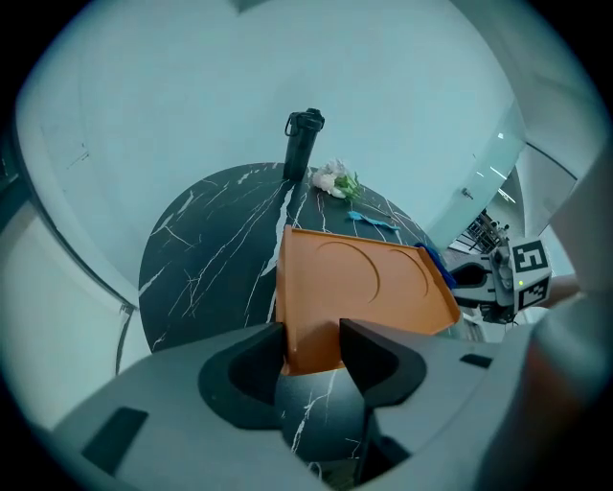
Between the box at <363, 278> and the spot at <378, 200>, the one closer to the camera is the box at <363, 278>.
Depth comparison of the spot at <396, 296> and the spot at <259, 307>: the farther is the spot at <259, 307>.
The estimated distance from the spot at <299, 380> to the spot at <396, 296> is 140 millimeters.
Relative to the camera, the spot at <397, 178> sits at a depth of 1161 millimeters.
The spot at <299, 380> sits 127 millimeters from the camera.
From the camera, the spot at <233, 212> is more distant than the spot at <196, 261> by 88 millimeters.
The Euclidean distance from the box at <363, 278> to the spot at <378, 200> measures 530 millimeters.
